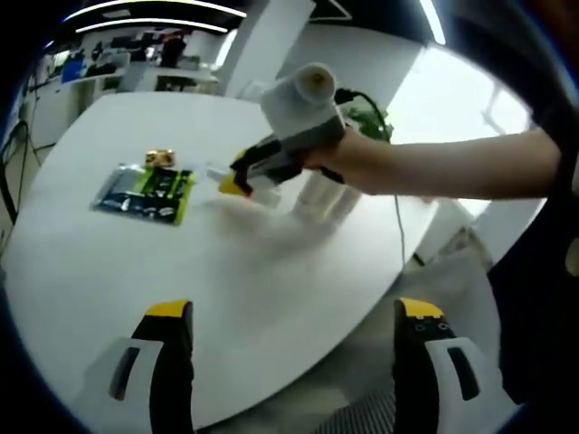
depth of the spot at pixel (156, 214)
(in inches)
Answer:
About 8.4 inches
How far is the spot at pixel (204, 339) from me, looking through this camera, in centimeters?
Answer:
About 14.1 centimeters
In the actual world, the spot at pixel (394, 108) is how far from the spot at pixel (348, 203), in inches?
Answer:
About 100.4 inches
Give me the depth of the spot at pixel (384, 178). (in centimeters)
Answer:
About 16.6 centimeters
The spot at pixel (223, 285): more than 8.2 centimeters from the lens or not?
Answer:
Yes
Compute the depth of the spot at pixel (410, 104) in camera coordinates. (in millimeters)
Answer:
About 1873 millimeters
